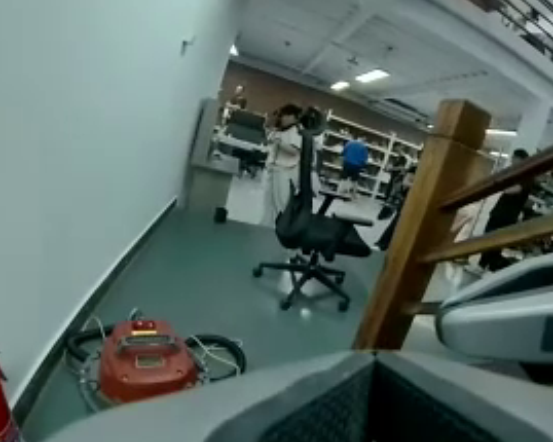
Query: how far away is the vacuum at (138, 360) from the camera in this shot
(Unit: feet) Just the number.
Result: 2.3
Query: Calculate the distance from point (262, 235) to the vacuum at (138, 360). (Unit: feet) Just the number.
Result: 7.1
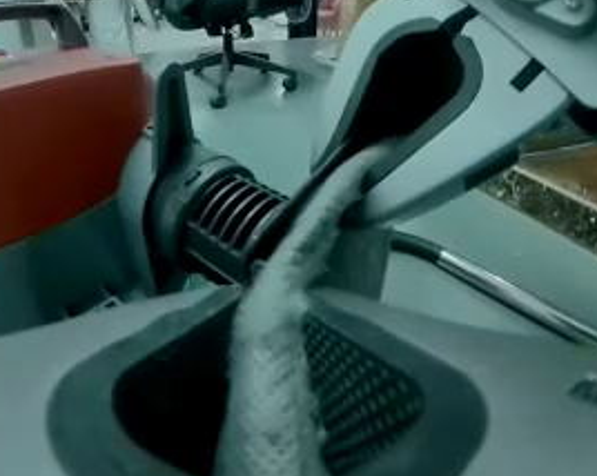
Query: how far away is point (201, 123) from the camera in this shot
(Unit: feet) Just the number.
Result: 3.7
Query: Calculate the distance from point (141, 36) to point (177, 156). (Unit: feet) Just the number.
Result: 8.7
